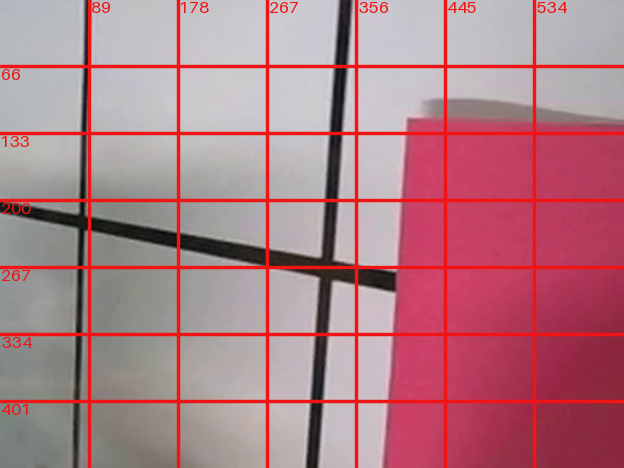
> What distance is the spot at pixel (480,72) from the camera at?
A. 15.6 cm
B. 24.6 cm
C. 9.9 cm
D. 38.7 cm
A
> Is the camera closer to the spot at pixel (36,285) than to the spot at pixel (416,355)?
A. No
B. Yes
A
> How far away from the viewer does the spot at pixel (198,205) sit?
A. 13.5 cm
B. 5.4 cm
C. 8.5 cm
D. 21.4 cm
D
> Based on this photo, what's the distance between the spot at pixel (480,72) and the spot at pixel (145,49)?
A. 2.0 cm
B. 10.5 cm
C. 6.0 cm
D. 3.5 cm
B
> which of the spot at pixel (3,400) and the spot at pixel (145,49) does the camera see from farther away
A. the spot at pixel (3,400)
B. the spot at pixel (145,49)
A
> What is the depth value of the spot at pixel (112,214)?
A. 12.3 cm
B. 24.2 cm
B
